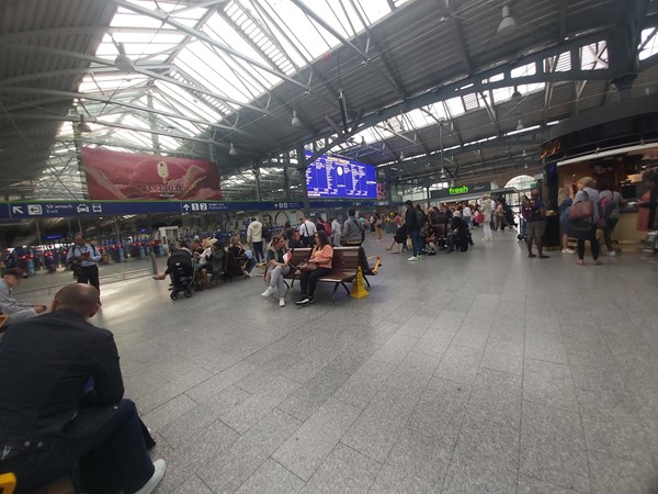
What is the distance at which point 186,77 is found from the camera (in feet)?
40.6

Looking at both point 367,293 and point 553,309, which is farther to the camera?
point 367,293

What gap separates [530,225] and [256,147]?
659 inches

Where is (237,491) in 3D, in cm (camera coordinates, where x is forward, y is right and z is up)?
(153, -54, -144)

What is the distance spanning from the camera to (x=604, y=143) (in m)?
6.64

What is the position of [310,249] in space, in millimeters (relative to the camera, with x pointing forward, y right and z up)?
(5969, -418, -63)

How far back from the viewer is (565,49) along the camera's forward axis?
902cm

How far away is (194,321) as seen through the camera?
4707 mm

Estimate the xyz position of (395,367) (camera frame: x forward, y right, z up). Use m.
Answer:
(2.61, 0.67, -1.21)

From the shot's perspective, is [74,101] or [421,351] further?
[74,101]

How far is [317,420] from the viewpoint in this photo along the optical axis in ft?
6.57

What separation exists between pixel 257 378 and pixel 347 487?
1460 mm

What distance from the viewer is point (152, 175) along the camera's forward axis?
44.1 feet

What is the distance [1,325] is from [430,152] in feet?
85.6

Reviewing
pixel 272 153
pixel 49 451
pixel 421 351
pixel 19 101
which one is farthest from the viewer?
pixel 272 153

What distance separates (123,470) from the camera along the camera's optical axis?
150 centimetres

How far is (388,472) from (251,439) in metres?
0.99

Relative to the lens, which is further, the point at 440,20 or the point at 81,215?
the point at 81,215

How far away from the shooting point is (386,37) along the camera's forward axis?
9.28 metres

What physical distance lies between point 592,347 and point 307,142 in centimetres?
1633

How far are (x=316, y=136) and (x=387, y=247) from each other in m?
8.41

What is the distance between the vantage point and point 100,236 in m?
13.7

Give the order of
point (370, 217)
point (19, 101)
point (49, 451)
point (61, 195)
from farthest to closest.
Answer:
point (370, 217) > point (61, 195) > point (19, 101) > point (49, 451)
